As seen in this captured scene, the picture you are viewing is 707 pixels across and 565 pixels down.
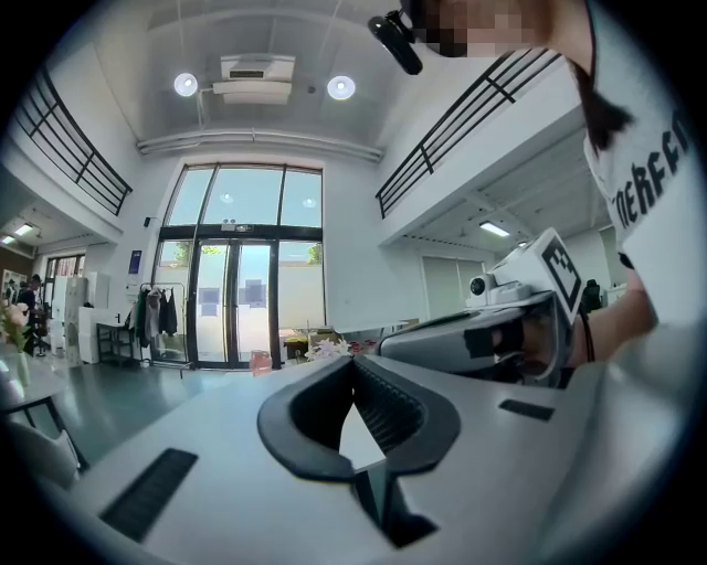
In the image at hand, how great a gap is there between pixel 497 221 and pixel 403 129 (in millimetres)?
2731

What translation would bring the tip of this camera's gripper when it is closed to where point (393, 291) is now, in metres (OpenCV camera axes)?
(0.874, 0.244, 3.263)

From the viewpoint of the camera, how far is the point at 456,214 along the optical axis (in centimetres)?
263.3

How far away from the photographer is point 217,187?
2.794 m

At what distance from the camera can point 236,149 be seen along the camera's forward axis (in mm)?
2716

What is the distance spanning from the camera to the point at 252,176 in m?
3.098

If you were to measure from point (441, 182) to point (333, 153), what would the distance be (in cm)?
292.7

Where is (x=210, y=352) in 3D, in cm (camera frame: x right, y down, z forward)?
(-245.3, 131.4, 224.9)

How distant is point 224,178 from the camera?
9.437 ft

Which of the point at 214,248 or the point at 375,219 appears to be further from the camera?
the point at 375,219

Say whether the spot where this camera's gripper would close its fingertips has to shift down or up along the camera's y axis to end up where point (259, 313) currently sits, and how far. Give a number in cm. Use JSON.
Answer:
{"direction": "down", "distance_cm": 58.9}

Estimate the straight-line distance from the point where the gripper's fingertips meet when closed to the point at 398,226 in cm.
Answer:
300.5

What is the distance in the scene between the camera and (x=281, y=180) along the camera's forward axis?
3298 mm

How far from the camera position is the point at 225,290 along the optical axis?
8.374 feet

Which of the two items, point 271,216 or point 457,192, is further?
point 271,216

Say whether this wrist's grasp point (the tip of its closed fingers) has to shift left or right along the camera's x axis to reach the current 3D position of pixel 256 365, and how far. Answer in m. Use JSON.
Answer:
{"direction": "left", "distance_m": 0.350}

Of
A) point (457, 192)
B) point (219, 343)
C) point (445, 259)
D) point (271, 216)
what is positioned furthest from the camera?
point (445, 259)

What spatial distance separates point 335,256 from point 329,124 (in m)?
3.275

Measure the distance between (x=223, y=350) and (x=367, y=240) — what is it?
3.435 metres

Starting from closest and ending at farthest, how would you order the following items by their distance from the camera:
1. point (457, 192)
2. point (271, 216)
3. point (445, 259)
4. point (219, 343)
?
point (457, 192) < point (219, 343) < point (271, 216) < point (445, 259)

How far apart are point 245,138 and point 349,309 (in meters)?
4.245

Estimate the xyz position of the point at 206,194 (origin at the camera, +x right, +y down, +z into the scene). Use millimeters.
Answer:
(-3073, -1760, 2645)

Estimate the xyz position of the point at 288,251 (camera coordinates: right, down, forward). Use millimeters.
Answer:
(-1201, -513, 3083)

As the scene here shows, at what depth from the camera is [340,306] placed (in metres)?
2.969

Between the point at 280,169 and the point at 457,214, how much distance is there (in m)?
3.931

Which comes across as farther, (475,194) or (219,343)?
(219,343)

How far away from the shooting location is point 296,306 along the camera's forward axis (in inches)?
115.27
